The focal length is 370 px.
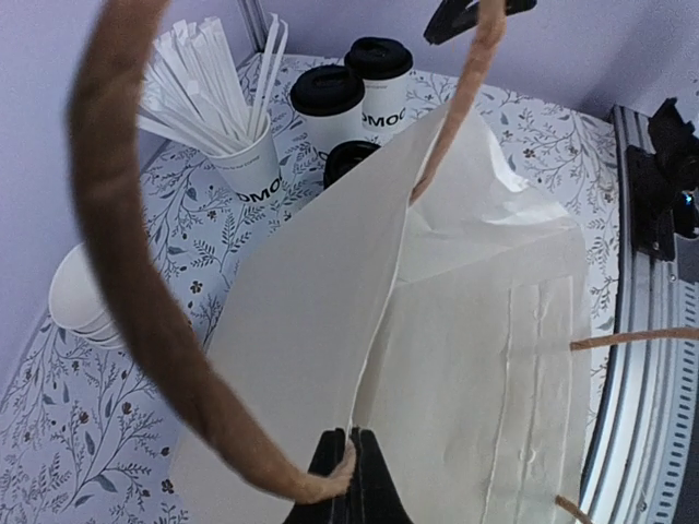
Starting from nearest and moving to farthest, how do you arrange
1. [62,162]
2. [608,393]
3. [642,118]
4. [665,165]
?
[608,393] < [665,165] < [62,162] < [642,118]

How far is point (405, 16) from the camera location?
21.93 inches

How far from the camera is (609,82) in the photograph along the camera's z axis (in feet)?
1.596

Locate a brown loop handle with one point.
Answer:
[132,284]

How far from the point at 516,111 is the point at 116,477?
0.739 meters

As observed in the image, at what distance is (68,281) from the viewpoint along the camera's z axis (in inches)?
10.79

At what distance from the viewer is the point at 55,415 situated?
1.170 feet

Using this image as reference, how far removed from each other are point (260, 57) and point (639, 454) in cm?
88.6

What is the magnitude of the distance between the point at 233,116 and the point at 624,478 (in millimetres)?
582

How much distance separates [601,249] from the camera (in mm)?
382

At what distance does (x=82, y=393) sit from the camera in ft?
1.212

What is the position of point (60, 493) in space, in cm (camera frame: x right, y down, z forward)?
(-35.7, 29.6, 30.3)

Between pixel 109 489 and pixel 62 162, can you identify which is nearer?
pixel 109 489

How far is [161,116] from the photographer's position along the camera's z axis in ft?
0.992

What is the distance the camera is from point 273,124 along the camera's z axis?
55.7cm

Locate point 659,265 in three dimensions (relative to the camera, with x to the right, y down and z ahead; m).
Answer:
(0.397, 0.011, 0.358)

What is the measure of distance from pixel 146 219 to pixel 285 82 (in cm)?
34.2

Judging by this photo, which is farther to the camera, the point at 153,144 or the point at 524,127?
the point at 153,144
